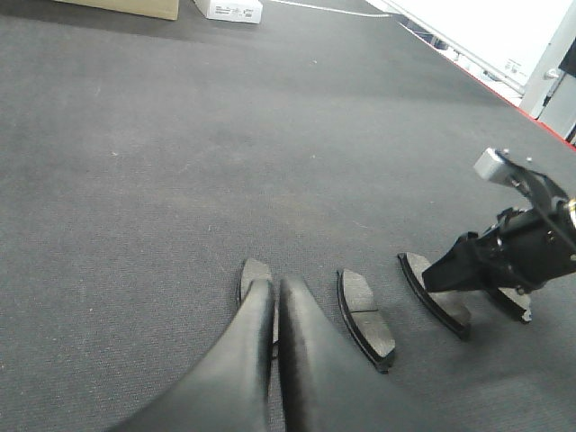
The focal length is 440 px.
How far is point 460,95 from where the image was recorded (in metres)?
1.034

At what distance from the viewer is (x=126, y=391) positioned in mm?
327

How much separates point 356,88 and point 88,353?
0.744m

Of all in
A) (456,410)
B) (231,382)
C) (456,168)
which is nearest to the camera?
(231,382)

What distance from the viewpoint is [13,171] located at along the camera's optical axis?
0.487 metres

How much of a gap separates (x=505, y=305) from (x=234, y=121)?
0.443m

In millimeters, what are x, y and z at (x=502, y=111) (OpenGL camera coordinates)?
(513, 196, -1015)

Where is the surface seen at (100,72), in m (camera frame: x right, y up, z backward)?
(-0.285, 0.202, -0.722)

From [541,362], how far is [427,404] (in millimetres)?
150

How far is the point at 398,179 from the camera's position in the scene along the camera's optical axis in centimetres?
66.2

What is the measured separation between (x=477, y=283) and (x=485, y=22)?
104.0cm

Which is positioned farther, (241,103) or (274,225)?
(241,103)

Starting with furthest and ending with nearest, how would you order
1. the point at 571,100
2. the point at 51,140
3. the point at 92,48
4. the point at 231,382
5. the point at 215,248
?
the point at 571,100, the point at 92,48, the point at 51,140, the point at 215,248, the point at 231,382

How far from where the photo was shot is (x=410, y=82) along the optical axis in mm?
1034

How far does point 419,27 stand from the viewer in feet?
4.927

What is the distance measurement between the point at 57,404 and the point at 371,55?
104.7 centimetres

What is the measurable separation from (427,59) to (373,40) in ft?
0.514

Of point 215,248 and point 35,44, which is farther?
point 35,44

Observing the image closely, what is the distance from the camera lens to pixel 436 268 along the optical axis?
452mm

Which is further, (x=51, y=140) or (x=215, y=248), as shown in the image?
(x=51, y=140)

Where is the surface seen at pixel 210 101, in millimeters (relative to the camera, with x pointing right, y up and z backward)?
(-109, 158, -731)

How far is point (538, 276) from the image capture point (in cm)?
38.1

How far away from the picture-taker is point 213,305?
15.95 inches
